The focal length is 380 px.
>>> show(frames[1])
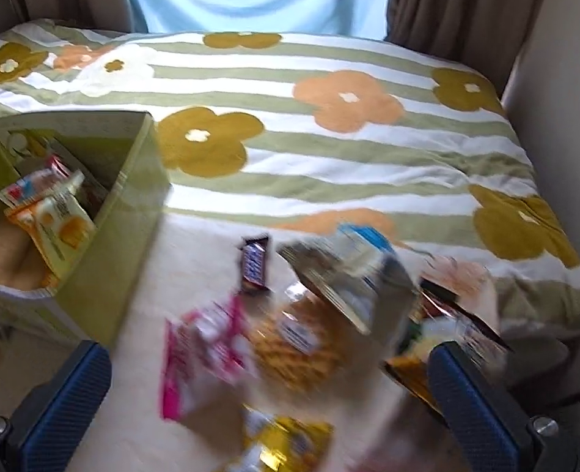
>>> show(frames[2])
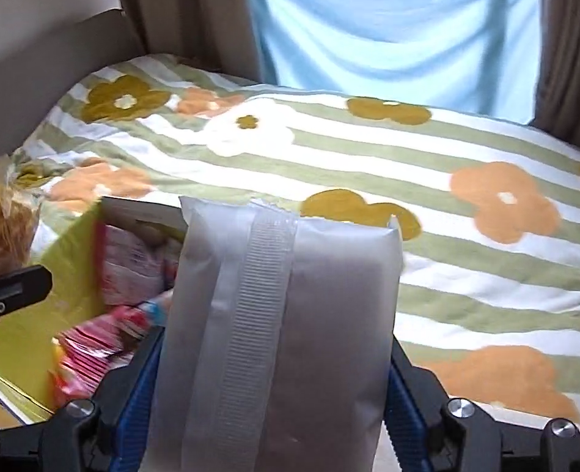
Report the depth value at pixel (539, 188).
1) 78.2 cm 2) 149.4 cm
1) 78.2 cm

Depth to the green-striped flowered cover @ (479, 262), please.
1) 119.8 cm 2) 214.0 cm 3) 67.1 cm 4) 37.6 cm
3) 67.1 cm

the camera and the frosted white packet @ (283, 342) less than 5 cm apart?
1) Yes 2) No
2) No

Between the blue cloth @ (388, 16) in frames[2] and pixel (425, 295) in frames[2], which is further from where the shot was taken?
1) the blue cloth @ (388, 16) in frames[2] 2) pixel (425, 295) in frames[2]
1) the blue cloth @ (388, 16) in frames[2]

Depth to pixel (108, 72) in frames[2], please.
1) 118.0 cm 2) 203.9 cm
1) 118.0 cm

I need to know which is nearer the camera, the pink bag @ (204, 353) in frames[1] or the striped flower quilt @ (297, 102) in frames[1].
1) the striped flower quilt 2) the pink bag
2) the pink bag

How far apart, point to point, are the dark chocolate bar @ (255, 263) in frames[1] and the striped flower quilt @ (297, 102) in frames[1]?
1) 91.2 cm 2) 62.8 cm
2) 62.8 cm

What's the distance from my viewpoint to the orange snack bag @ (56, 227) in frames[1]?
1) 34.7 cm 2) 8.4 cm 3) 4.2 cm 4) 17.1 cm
1) 34.7 cm

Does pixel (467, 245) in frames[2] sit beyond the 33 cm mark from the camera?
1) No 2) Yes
2) Yes

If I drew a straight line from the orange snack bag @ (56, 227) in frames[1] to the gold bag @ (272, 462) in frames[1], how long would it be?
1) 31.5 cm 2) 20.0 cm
1) 31.5 cm

